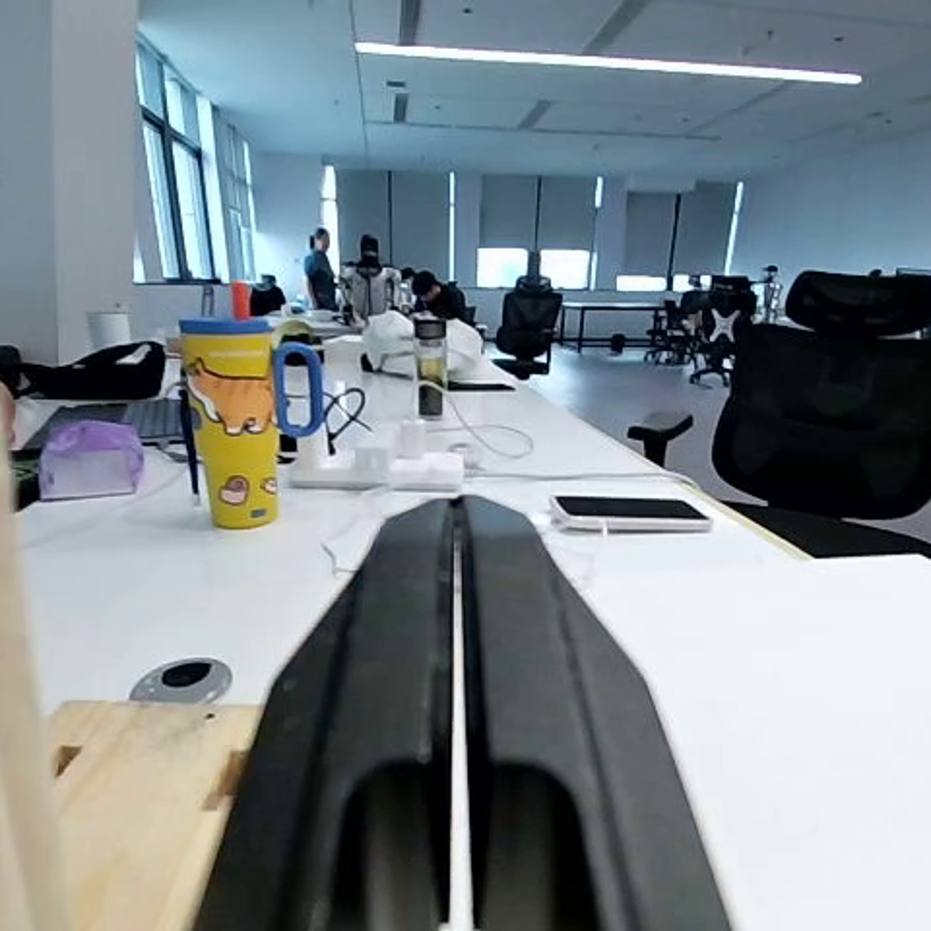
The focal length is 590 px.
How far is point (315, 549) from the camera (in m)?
0.557
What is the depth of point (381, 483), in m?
0.717
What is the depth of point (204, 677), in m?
0.367
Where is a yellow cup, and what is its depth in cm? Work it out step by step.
Pixel: (229, 357)
Opposite edges: (249, 321), (262, 524)
Span in pixels = √((262 - 249)² + (524 - 321)²) = 203 px
Real span ≈ 20.5 cm
Depth = focal length · real span / span in pixels = 590 · 20.5 / 203 = 59.6 cm
